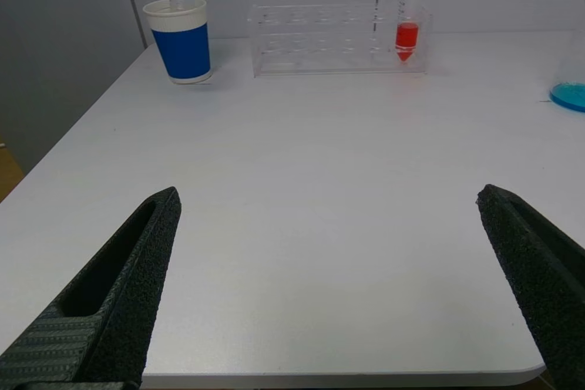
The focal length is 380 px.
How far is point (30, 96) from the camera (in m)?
0.863
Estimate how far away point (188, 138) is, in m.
0.418
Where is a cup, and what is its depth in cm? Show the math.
Location: (178, 25)
Edge pixels: (156, 43), (207, 39)
Span in the image = √((207 - 156)² + (43 - 39)²) = 51 px
True span ≈ 6.7 cm
Distance = focal length × true span / span in the image = 380 × 6.7 / 51 = 49.9 cm
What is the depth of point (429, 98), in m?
0.470
